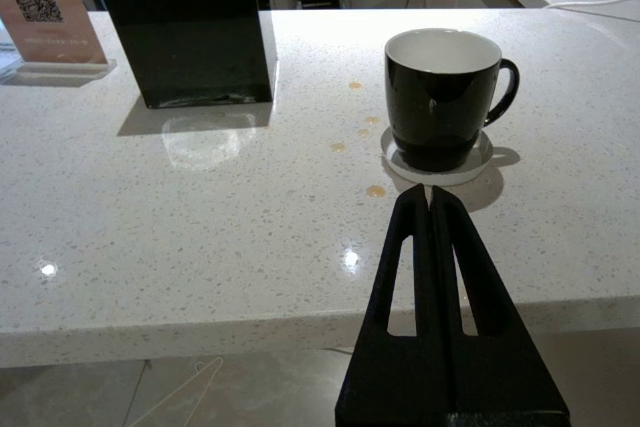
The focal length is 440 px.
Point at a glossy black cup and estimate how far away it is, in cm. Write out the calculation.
Pixel: (445, 61)
Edge pixels: (452, 29), (452, 168)
Span in the image = 168 − 29 = 139 px
Actual span ≈ 12.3 cm
Distance = focal length × actual span / span in the image = 440 × 12.3 / 139 = 38.9 cm
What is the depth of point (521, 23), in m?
0.69
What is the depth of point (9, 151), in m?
0.41
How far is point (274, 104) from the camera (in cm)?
48.3
